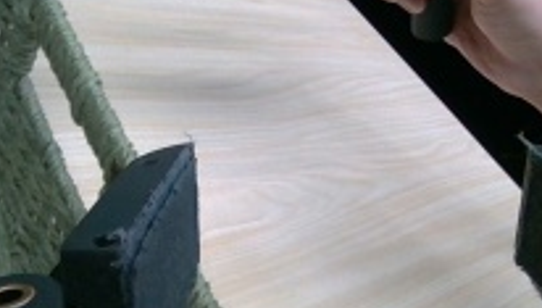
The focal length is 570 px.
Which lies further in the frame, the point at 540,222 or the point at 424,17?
the point at 424,17

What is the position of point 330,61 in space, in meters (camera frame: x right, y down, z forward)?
(0.062, -0.095, 0.583)

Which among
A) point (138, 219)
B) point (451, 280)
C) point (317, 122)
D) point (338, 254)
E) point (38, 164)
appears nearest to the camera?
point (138, 219)

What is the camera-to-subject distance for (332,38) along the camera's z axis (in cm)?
62.6

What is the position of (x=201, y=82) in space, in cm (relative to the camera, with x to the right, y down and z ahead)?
(-5.3, -5.6, 45.1)

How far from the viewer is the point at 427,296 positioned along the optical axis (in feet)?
1.311

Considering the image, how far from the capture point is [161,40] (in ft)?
1.527

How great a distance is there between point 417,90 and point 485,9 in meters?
0.349

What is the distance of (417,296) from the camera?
394mm

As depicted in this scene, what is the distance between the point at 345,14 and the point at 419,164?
0.248 meters

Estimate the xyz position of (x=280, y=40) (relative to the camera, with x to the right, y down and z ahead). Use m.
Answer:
(0.010, -0.111, 0.562)

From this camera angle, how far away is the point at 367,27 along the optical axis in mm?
697

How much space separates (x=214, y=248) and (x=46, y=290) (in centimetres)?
27.3

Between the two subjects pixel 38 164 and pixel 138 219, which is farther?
pixel 38 164

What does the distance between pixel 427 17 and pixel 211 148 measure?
169mm

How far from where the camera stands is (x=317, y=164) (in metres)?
0.449

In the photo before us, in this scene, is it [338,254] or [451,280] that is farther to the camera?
[451,280]

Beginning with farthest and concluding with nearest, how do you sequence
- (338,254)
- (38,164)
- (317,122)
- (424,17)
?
(317,122)
(338,254)
(424,17)
(38,164)

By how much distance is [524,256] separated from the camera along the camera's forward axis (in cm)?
9.8

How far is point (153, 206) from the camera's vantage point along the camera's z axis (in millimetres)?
82

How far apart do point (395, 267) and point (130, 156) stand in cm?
26.8

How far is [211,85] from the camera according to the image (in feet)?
1.493

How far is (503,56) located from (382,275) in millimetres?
168
